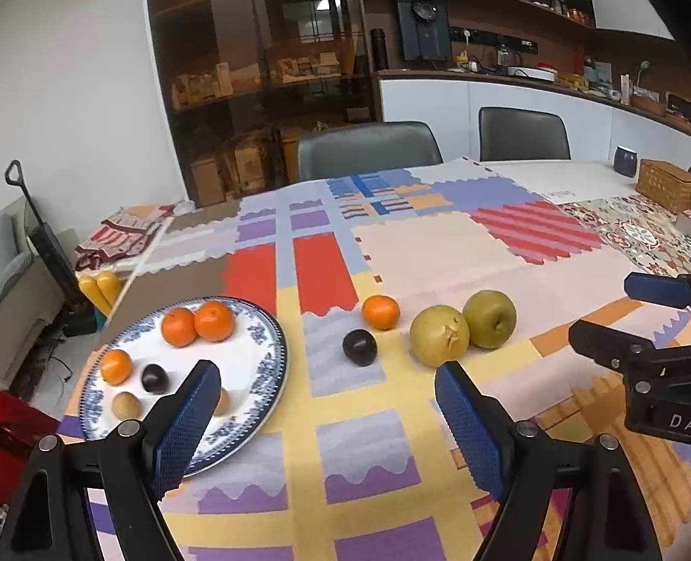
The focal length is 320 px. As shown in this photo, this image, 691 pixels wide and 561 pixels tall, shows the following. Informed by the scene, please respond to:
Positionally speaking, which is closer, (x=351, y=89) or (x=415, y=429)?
(x=415, y=429)

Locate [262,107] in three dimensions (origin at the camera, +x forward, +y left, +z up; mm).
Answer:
(1180, 344, 739)

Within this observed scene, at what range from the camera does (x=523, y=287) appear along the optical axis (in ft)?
1.04

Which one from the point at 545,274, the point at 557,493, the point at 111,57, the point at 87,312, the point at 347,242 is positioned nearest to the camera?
the point at 557,493

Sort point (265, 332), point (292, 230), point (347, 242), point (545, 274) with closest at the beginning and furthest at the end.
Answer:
point (265, 332)
point (545, 274)
point (347, 242)
point (292, 230)

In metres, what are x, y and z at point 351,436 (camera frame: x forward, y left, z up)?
(0.206, -0.005, -0.111)

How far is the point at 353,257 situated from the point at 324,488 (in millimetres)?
282

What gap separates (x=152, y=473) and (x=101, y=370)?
0.26 m

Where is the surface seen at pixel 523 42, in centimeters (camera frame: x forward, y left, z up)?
(128.9, -111.0, 143.2)

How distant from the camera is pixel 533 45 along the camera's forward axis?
1.30m

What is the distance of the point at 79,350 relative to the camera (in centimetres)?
131.6

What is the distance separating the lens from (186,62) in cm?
97.6

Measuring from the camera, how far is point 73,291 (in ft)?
4.57

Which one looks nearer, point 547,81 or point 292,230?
point 292,230

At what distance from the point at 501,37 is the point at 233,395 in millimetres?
2078

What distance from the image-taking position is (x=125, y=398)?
0.678ft

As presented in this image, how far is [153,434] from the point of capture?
0.217 feet

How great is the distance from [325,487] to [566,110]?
1.84 metres

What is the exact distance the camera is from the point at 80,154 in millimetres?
1164

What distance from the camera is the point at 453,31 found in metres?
1.24

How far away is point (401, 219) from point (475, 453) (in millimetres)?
431

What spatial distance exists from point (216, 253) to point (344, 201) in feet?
0.81

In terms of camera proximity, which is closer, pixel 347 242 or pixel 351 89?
pixel 347 242
